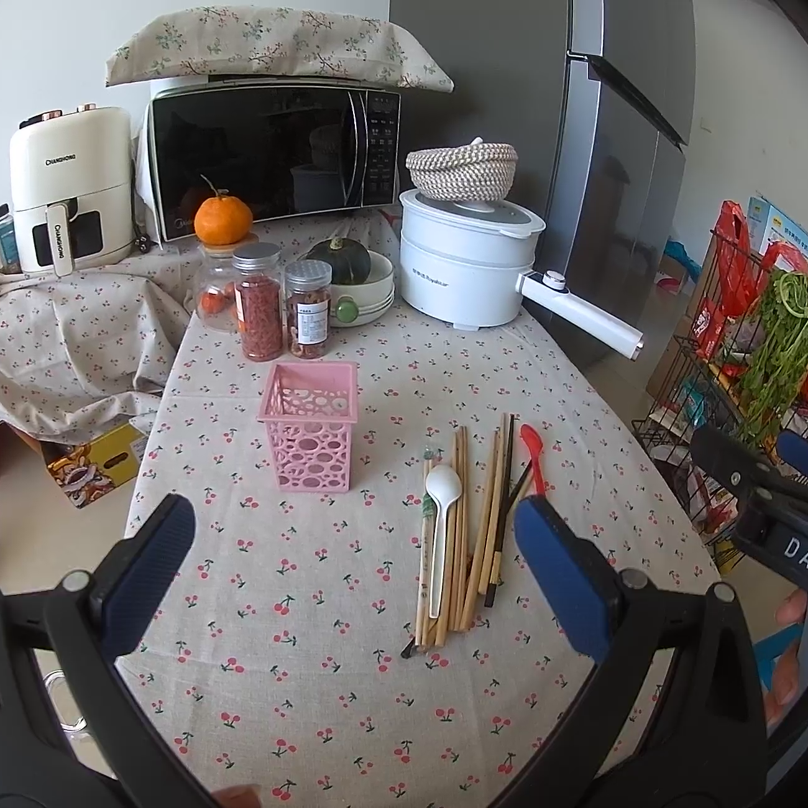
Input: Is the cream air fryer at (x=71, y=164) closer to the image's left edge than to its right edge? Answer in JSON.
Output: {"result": "yes"}
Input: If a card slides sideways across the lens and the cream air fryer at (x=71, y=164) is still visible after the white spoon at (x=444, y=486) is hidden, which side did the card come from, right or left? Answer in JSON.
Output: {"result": "right"}
